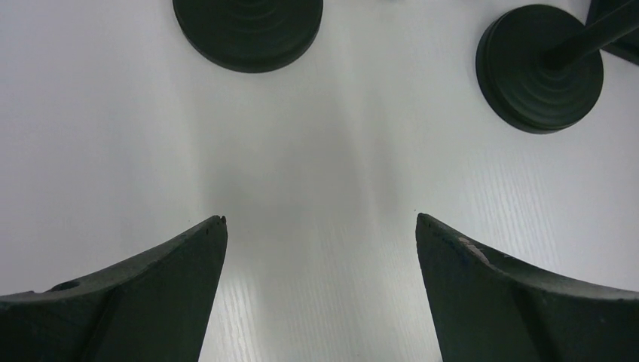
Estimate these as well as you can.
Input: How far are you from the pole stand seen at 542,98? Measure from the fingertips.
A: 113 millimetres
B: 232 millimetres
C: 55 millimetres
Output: B: 232 millimetres
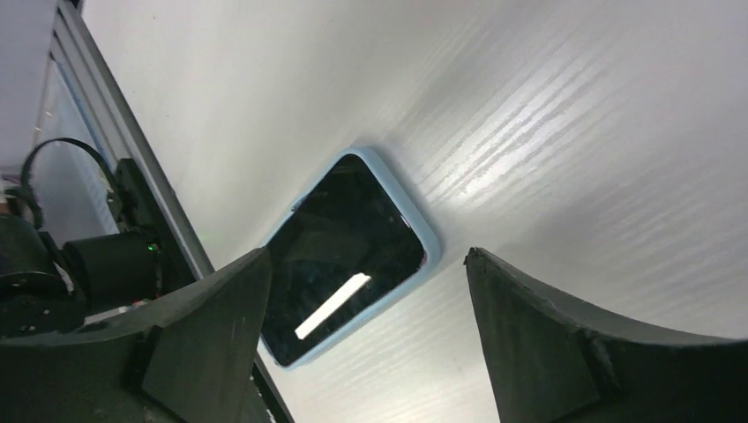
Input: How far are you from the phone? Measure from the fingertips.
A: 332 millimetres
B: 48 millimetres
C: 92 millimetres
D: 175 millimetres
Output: B: 48 millimetres
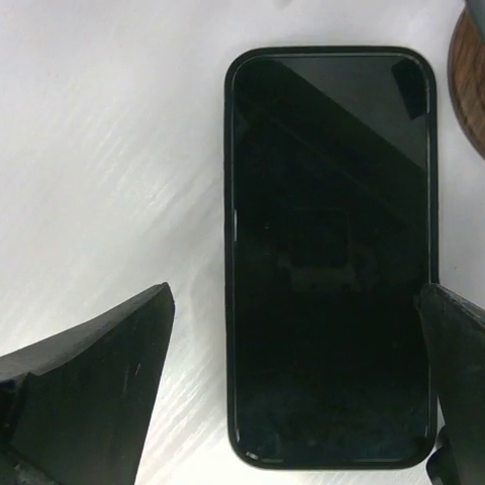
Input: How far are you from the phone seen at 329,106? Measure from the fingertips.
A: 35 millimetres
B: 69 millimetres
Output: B: 69 millimetres
